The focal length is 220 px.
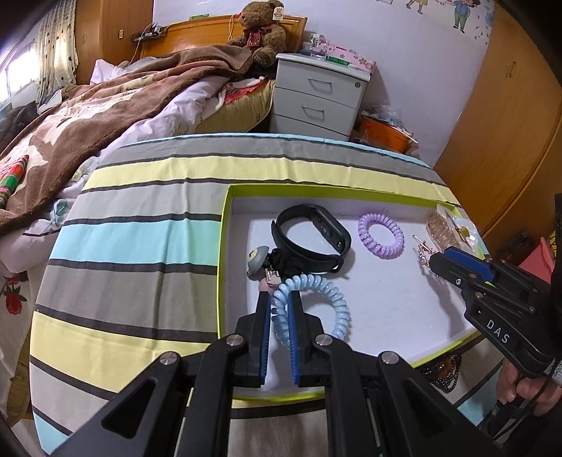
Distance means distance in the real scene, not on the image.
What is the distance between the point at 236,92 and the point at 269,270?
0.857 meters

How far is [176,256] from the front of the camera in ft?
0.515

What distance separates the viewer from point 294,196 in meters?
0.182

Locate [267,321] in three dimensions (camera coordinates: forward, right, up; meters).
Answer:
(0.094, -0.005, -0.036)

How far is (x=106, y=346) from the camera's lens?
0.344ft

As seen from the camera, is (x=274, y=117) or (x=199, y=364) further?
(x=274, y=117)

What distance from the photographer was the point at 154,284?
14.1 centimetres

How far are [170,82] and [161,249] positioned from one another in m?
0.768

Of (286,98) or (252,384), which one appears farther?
(286,98)

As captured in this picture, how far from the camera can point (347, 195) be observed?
189 millimetres

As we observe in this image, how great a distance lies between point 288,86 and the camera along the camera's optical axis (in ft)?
2.515

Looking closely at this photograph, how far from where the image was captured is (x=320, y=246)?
17.9 centimetres

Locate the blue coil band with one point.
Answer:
(311, 308)

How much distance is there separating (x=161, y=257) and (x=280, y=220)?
102mm

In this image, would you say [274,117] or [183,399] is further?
[274,117]

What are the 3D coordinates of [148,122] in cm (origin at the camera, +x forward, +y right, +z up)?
(39.4, -31.4, 28.7)

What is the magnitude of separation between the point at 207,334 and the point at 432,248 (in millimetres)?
241

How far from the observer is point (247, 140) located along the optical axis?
27.2cm
